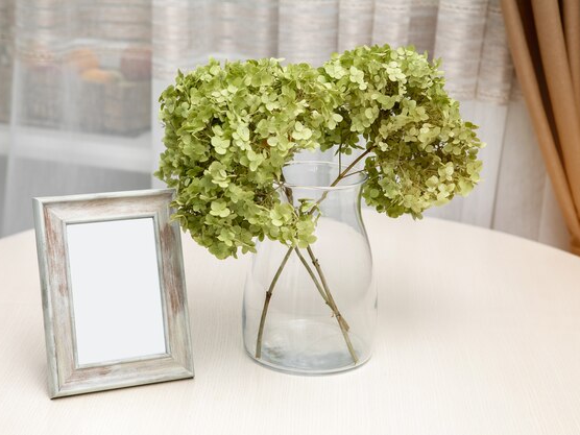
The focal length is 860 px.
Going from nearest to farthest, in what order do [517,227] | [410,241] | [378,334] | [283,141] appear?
[283,141], [378,334], [410,241], [517,227]

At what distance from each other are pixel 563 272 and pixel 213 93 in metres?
0.66

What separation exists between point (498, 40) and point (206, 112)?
35.3 inches

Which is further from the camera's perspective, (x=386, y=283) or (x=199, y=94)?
(x=386, y=283)

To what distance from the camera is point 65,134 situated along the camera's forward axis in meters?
1.90

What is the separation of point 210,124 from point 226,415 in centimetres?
28

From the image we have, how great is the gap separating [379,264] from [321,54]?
1.88 ft

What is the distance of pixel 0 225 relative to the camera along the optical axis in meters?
2.10

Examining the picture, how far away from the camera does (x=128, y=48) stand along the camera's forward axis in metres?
1.86

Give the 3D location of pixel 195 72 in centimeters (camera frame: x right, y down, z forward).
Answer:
(-9, -14, 84)

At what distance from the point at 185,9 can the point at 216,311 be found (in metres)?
0.85

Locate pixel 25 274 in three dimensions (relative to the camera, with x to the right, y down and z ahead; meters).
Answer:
(-0.35, 0.08, 1.15)

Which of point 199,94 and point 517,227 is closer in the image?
point 199,94

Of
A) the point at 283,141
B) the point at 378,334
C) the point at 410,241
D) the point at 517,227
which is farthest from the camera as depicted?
the point at 517,227

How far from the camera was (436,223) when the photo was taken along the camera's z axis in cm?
143

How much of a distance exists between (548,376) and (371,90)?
0.36 m

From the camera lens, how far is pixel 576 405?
86 centimetres

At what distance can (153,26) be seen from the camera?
68.5 inches

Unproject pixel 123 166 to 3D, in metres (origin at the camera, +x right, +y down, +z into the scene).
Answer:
(-0.38, -0.12, 1.95)

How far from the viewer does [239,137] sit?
2.50 feet

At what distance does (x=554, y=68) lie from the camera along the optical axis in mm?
1438

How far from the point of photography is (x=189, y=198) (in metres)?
0.80

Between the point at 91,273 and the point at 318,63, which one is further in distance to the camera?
the point at 318,63
